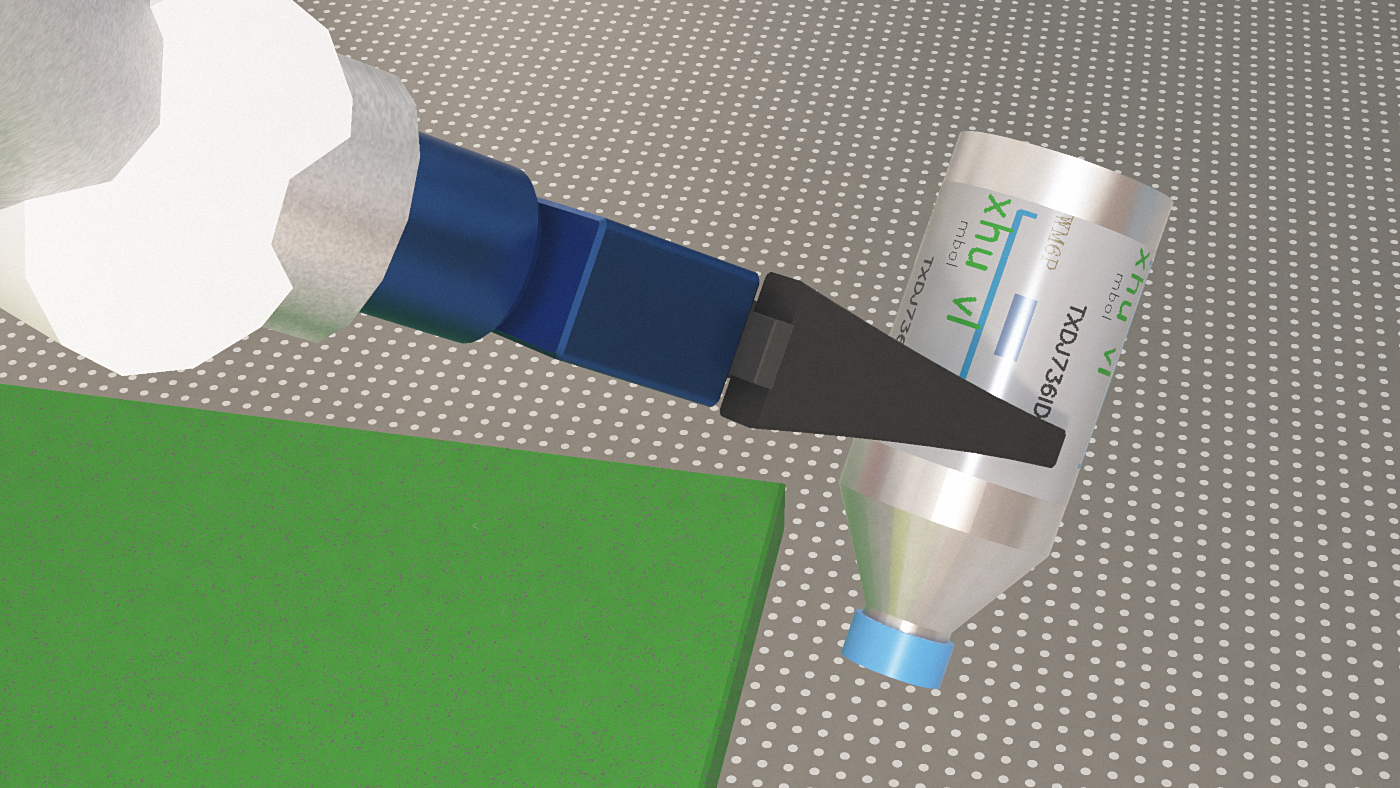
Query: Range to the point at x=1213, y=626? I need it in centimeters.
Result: 200.4 cm
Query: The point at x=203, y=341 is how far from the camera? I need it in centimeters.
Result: 46.3 cm
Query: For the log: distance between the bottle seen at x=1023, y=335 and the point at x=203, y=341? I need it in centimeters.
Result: 23.4 cm
